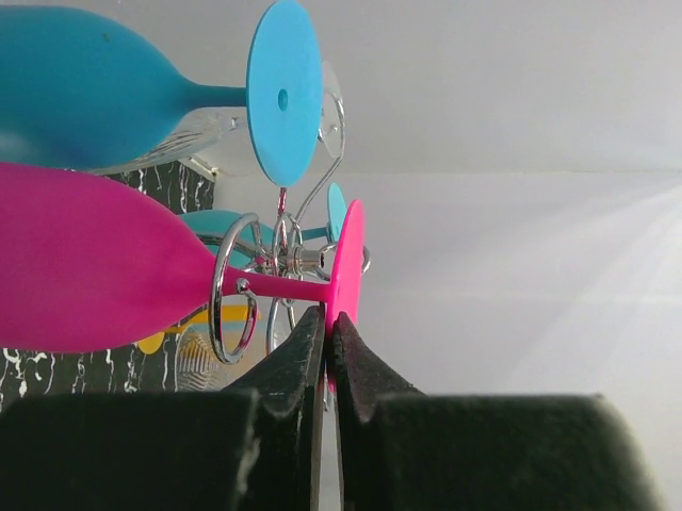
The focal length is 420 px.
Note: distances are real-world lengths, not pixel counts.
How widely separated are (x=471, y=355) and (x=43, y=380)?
2.188 feet

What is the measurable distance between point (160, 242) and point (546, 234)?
0.794 m

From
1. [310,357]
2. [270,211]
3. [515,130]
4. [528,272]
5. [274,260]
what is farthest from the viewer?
[270,211]

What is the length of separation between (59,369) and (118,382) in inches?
4.40

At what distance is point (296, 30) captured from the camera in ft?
0.573

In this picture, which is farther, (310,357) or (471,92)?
(471,92)

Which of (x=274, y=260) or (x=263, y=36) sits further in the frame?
(x=274, y=260)

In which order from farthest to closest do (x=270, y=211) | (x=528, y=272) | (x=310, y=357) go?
(x=270, y=211)
(x=528, y=272)
(x=310, y=357)

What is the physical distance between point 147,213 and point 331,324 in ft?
0.277

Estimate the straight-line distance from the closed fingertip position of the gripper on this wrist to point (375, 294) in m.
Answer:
0.690

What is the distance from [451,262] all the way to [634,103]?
1.250ft

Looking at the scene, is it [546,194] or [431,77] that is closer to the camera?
[431,77]

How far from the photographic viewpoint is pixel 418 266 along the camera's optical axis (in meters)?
0.825

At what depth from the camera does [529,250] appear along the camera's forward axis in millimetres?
792

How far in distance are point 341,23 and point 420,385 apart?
0.627 metres

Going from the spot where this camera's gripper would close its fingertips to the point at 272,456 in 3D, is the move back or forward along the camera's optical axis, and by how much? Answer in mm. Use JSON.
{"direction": "back", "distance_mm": 105}

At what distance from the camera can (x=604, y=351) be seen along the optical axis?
0.741 m

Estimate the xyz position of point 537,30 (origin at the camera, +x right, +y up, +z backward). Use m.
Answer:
(0.211, 0.236, -0.426)

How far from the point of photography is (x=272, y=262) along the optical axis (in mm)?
238

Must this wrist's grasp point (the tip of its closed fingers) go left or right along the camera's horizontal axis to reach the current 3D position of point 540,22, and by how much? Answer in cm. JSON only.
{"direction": "right", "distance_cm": 21.1}

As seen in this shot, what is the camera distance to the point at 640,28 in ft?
1.363

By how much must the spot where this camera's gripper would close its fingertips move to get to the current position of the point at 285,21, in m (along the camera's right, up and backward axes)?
(-0.017, 0.113, -0.016)

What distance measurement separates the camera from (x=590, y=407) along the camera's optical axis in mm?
33

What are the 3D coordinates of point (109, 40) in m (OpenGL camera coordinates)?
(-0.100, 0.097, -0.184)

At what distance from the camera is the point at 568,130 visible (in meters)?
0.641

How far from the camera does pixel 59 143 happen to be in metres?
0.191

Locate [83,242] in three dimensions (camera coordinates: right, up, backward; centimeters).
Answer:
(-8.6, 0.6, -14.2)
